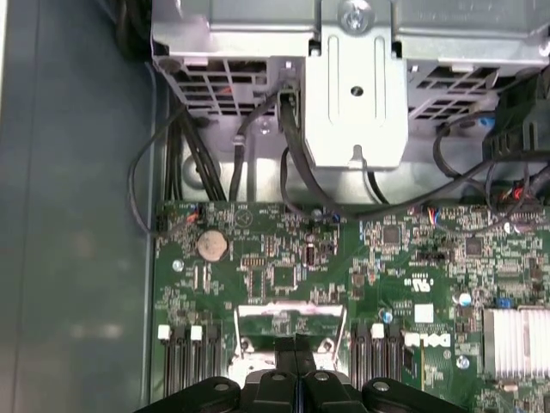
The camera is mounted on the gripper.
Am I right that the spot at pixel (530,161) is closer to the camera than the grey metal drive cage at (357,103), or not? True or false? Answer: false
Please report the distance between the lens and the spot at pixel (216,366). (Unit: m) A rough figure will do. Answer: 0.23 m, roughly.
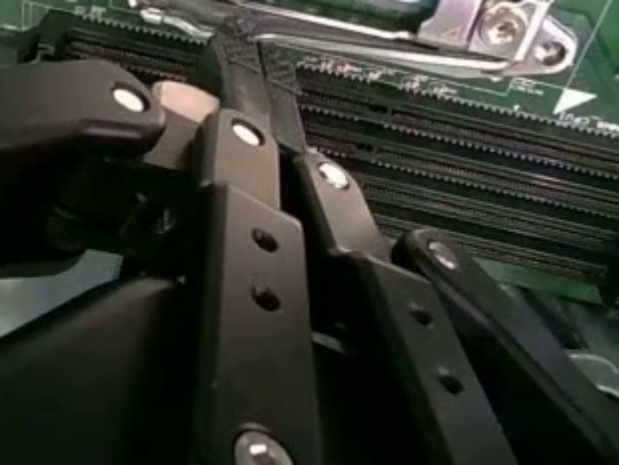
Am I right that the spot at pixel (194,28) is closer to the camera than the spot at pixel (298,434), or not? True or false? Answer: false
Please report the distance between the lens and the spot at pixel (206,124). (Unit: m) A rough figure will do. Answer: 0.12 m, roughly.
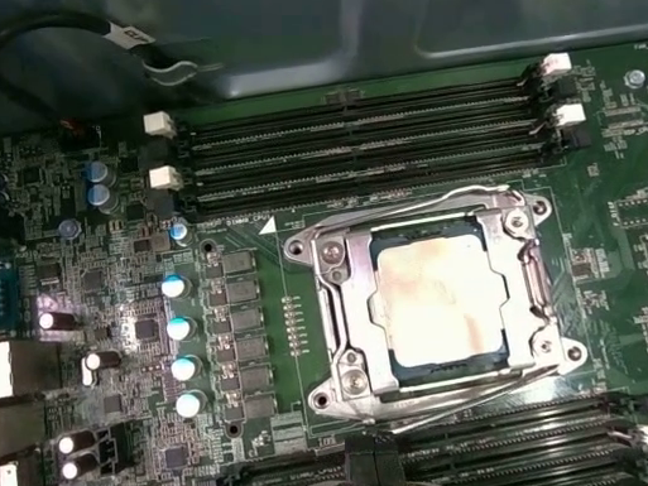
Please report the distance between the lens and the cpu at (444,297). (Unit: m) A rough figure will do. Answer: 0.18 m, roughly.
